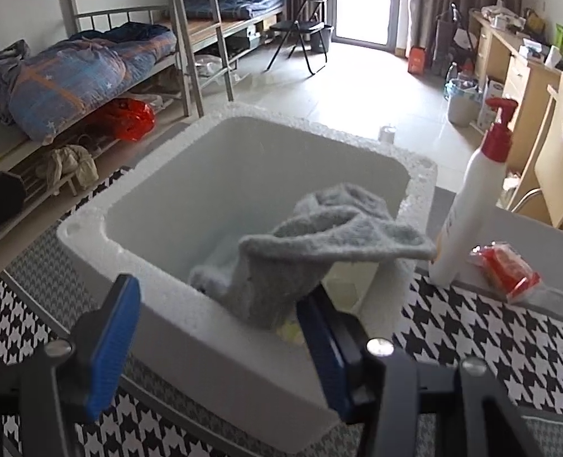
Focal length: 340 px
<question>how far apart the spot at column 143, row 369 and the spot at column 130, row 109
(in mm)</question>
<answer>Approximately 1755 mm.</answer>
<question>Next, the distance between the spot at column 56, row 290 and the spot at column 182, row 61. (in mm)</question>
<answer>Approximately 1849 mm.</answer>
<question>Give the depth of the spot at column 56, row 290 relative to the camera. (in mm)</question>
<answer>Approximately 298 mm.</answer>
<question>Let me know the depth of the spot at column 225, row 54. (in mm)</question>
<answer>Approximately 1882 mm.</answer>
